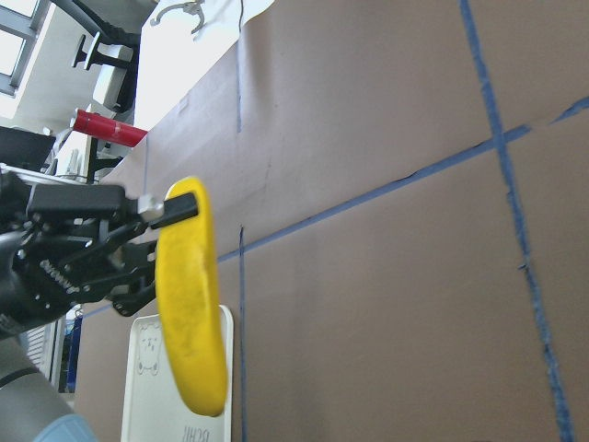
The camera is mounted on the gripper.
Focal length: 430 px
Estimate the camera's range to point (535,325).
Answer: 328 mm
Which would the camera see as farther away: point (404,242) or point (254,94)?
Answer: point (254,94)
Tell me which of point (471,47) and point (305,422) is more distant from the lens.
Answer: point (305,422)
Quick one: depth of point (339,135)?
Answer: 533 mm
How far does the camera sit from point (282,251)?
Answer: 577 mm
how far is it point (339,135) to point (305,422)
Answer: 344 mm
